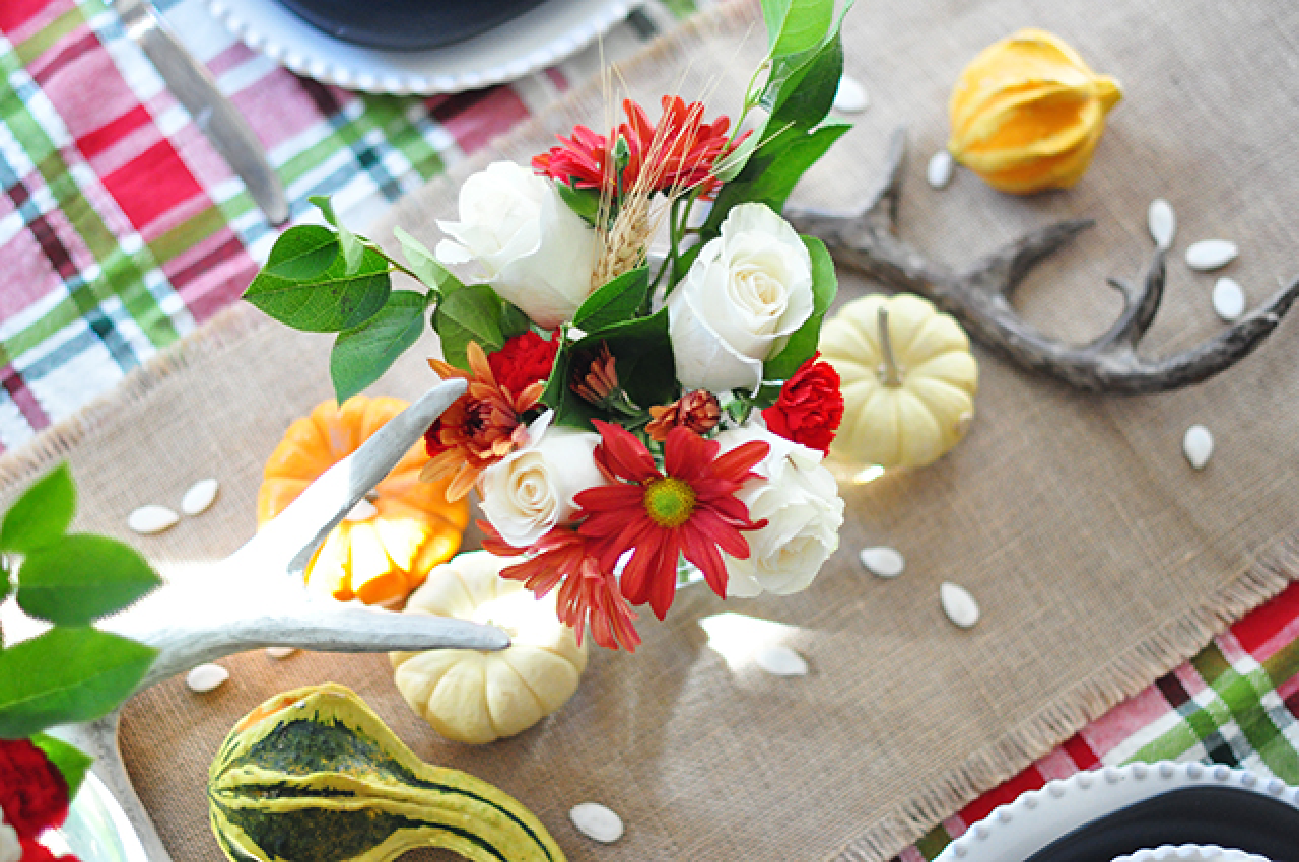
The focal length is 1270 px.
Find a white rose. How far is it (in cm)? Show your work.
Position in the image: (739, 301)
Endpoints: (697, 388), (780, 218)
Apparent size = √((780 − 697)² + (388 − 218)²) = 189 px
Real size ≈ 6.0 cm
Depth = focal length × real size ÷ apparent size = 1270 × 6.0 ÷ 189 = 40.3 cm
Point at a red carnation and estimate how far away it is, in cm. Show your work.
Position in the image: (808, 406)
Endpoints: (796, 441), (818, 353)
Apparent size = √((818 − 796)² + (441 − 353)²) = 91 px
Real size ≈ 3.0 cm
Depth = focal length × real size ÷ apparent size = 1270 × 3.0 ÷ 91 = 41.9 cm
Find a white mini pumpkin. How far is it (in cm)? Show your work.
Position in the image: (488, 674)
Endpoints: (471, 552), (502, 737)
Apparent size = √((502 − 471)² + (737 − 552)²) = 188 px
Real size ≈ 8.0 cm
Depth = focal length × real size ÷ apparent size = 1270 × 8.0 ÷ 188 = 54.0 cm
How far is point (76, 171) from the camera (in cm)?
66.6
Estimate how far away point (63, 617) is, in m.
0.34
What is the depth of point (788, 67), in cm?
41.5
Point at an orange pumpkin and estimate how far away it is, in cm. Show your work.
Position in the image: (378, 520)
Endpoints: (301, 418), (421, 583)
Apparent size = √((421 − 301)² + (583 − 418)²) = 204 px
Real size ≈ 9.0 cm
Depth = focal length × real size ÷ apparent size = 1270 × 9.0 ÷ 204 = 56.0 cm
